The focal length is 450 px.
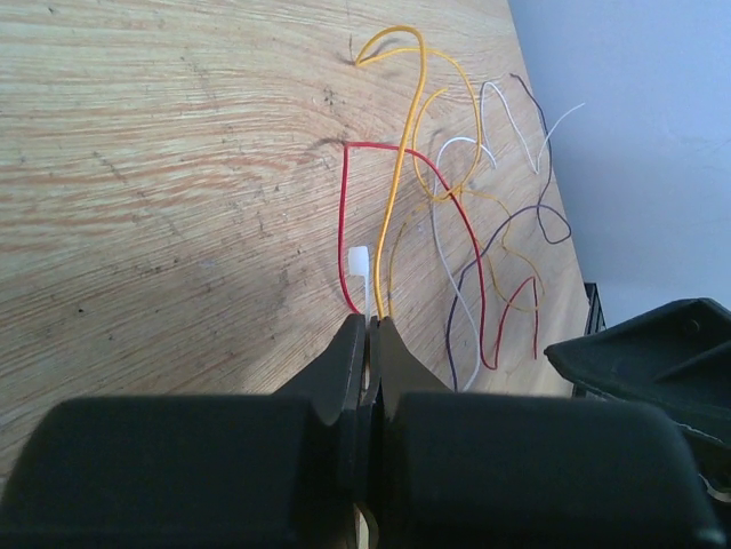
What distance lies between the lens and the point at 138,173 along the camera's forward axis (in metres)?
0.13

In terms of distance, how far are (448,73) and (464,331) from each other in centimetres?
19.6

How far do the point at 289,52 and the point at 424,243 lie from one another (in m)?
0.13

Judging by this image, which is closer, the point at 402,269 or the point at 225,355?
the point at 225,355

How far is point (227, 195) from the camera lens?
0.15 m

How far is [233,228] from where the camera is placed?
0.15 m

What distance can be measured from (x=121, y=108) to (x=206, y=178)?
0.03m

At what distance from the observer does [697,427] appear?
14.9 cm

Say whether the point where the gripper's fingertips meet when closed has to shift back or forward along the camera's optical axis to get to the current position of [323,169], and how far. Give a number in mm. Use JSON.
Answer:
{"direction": "forward", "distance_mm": 49}

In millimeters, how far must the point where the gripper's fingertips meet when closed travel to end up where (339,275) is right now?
49

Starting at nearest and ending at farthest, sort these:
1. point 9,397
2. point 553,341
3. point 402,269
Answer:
1. point 9,397
2. point 402,269
3. point 553,341

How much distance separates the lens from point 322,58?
8.31 inches

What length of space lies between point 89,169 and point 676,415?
7.72 inches

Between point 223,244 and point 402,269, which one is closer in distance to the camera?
point 223,244

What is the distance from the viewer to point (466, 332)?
0.959 feet

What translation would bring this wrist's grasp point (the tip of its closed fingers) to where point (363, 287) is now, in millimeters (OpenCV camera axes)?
(5, -12, 59)

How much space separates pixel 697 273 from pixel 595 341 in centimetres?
60.7

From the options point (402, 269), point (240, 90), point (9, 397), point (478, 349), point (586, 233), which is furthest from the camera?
point (586, 233)

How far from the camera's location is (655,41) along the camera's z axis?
54.3 centimetres

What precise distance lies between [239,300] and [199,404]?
120mm

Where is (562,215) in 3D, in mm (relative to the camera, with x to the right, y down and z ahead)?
(261, -80, 592)

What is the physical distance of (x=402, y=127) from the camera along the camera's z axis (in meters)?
0.27

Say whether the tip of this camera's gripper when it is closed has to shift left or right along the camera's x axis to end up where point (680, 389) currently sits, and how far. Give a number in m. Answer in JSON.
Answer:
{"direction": "right", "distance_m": 0.116}

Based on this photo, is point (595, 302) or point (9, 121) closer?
point (9, 121)

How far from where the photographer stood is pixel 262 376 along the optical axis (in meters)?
0.15

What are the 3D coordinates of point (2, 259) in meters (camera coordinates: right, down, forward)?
(-0.081, -0.004, 0.099)

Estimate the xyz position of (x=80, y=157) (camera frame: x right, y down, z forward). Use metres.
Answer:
(-0.075, -0.031, 0.116)
